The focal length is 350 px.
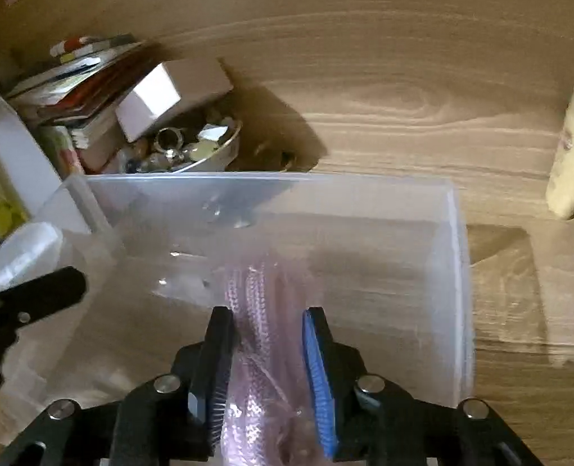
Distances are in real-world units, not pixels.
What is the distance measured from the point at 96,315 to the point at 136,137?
5.67 inches

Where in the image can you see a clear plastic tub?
(456,264)

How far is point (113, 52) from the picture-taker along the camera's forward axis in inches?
8.96

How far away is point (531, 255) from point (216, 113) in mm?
264

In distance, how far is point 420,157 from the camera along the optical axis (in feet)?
0.902

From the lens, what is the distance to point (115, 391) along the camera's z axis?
178mm

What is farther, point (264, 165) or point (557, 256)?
point (264, 165)

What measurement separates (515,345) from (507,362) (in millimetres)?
12

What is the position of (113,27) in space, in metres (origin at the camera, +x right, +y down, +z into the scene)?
(-0.166, -0.203, 0.264)

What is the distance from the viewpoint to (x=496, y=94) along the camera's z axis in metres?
0.212

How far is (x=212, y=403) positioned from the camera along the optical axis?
0.235 feet

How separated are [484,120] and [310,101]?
145mm

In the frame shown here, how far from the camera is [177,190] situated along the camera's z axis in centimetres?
20.0

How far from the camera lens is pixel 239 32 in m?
0.245

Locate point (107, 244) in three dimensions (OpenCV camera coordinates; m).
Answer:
(-0.146, 0.009, 0.256)

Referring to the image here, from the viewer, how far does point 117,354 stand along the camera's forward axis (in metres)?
0.197

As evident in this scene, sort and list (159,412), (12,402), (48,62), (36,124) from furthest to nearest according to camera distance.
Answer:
1. (48,62)
2. (36,124)
3. (12,402)
4. (159,412)

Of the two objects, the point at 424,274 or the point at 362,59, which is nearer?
the point at 424,274
